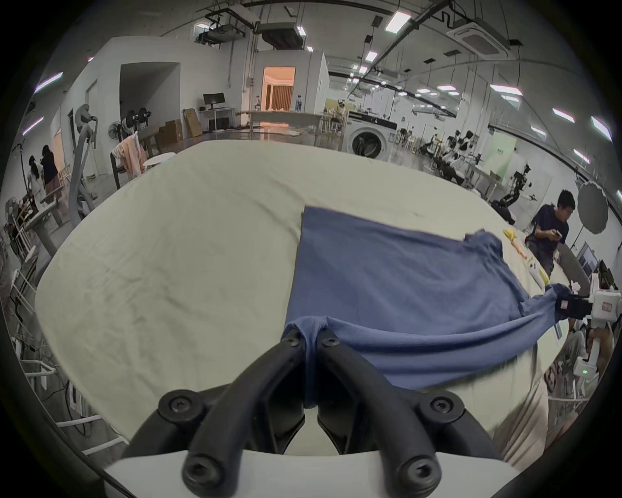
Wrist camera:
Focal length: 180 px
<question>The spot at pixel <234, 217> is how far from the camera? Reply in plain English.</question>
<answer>Roughly 33.2 cm.</answer>
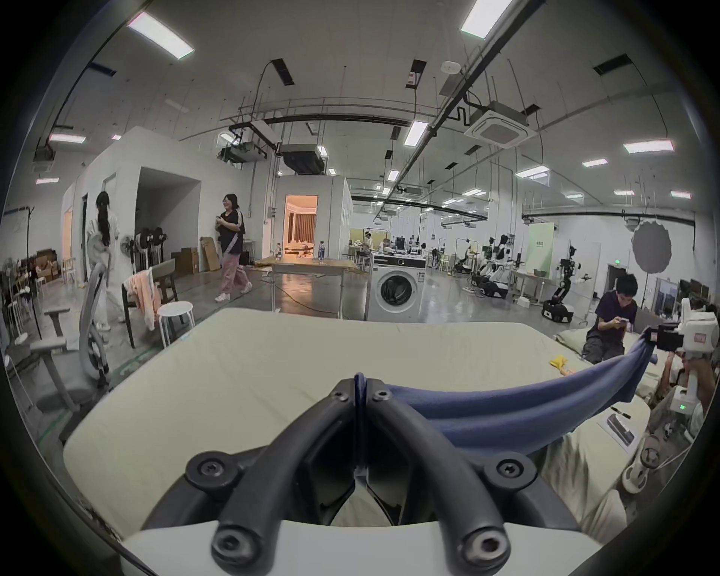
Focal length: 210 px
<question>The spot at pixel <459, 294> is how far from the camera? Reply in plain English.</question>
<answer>Roughly 461.4 cm.</answer>
